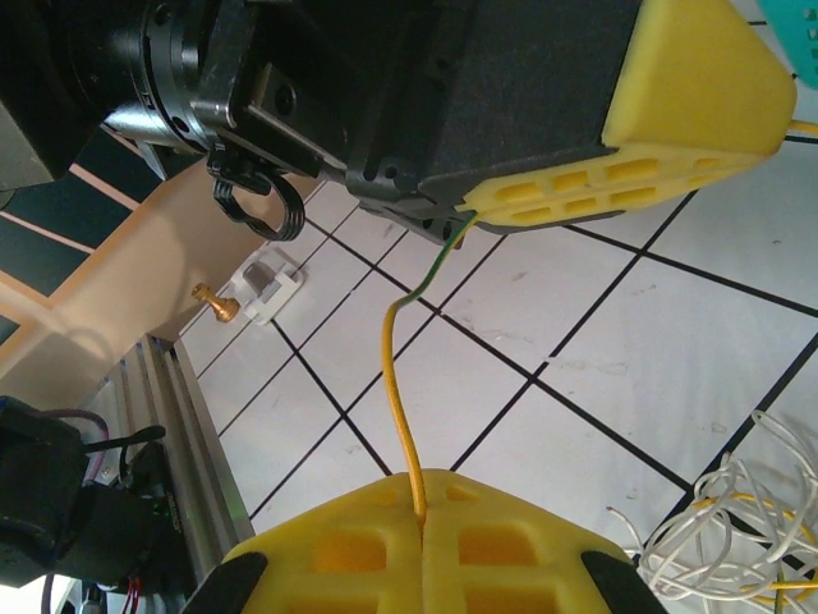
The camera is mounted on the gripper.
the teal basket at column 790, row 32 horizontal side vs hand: right
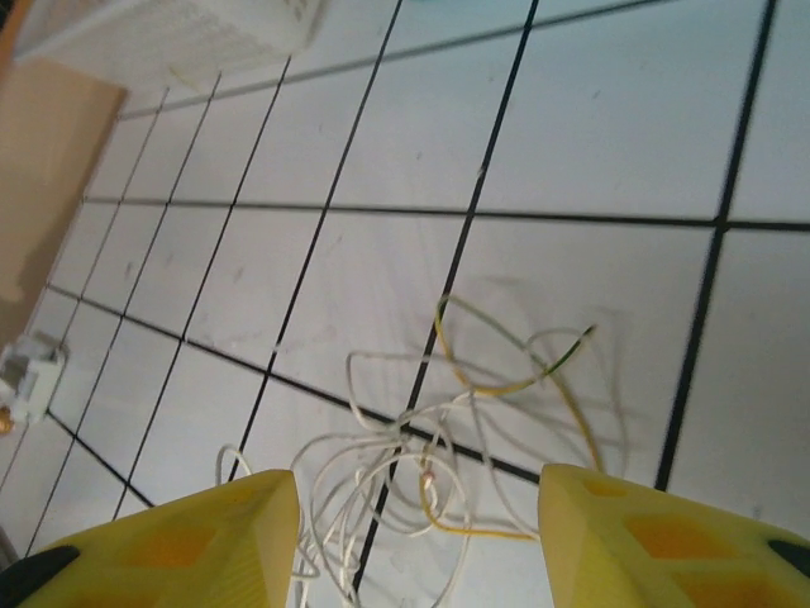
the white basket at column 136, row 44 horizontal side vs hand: left
